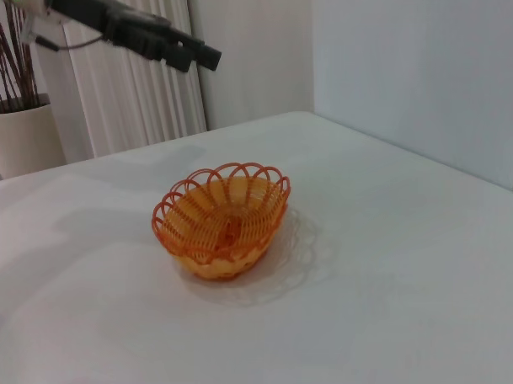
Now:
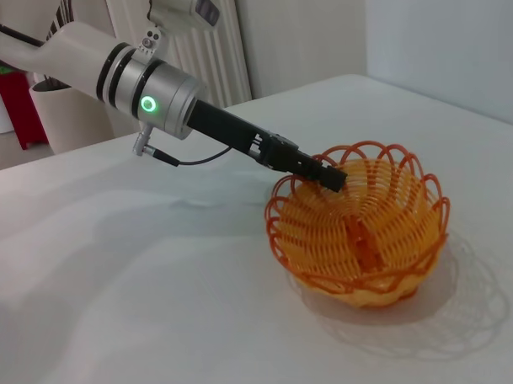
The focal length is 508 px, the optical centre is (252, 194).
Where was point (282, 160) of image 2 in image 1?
moved
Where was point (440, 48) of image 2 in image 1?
[381, 92]
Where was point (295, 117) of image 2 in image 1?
[247, 150]
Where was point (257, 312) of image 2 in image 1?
[204, 335]
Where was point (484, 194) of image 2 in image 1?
[416, 227]
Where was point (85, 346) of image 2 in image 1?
[34, 369]
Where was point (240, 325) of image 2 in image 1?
[188, 347]
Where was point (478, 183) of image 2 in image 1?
[411, 216]
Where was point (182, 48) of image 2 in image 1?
[139, 77]
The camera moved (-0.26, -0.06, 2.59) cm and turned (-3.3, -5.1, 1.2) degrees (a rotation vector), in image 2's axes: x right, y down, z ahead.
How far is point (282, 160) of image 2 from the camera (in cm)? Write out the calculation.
In image 1: it moved, so can't triangulate
Estimated depth ≈ 40.6 cm
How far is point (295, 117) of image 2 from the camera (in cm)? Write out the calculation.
In image 1: (247, 150)
Lens distortion: small
Corrected for the turn = (247, 150) rotated by (3.3, 5.1, -1.2) degrees = (291, 120)
Shift in x = 291 - 295 = -4 px, too small to triangulate
Estimated depth ≈ 69.3 cm
